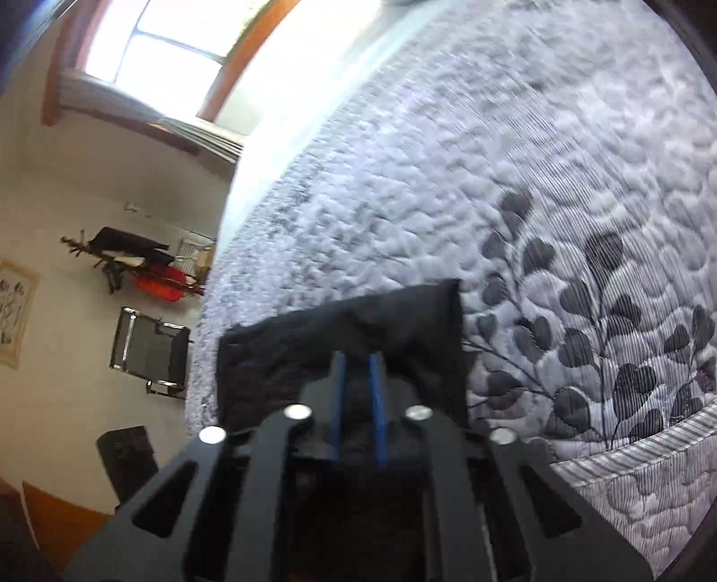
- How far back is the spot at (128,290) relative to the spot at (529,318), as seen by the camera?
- approximately 165.5 cm
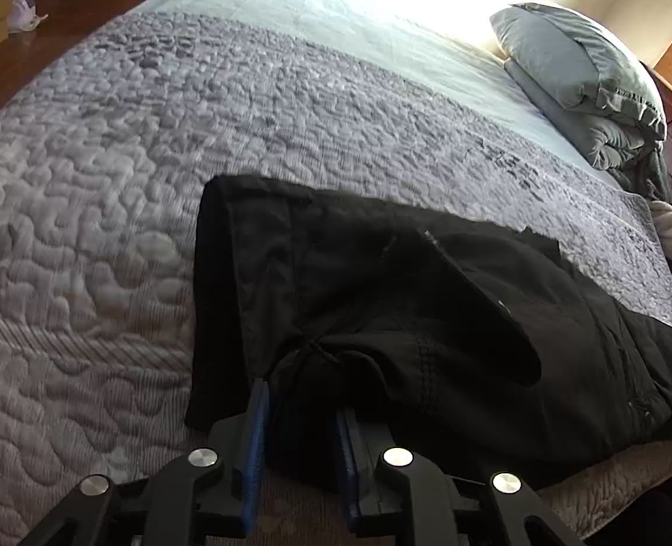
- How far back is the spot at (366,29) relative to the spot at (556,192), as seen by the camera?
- approximately 20.7 cm
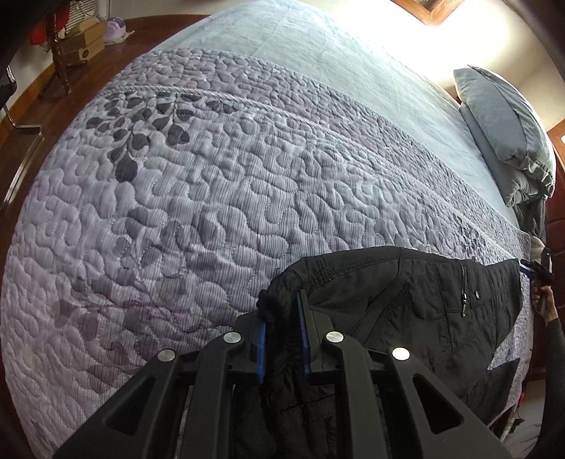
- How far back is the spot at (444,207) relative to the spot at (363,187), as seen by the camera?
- approximately 8.2 cm
